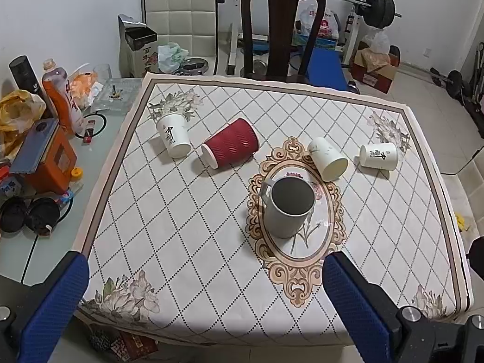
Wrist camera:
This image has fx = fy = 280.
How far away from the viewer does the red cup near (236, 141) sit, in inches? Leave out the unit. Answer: 23.9
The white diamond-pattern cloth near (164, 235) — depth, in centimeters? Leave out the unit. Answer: 54.7
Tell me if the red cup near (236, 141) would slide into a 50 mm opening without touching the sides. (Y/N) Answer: N
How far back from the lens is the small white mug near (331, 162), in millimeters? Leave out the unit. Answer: 569
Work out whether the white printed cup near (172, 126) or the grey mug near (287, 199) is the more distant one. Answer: white printed cup
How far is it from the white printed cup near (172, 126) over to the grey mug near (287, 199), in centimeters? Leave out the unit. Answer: 30.7
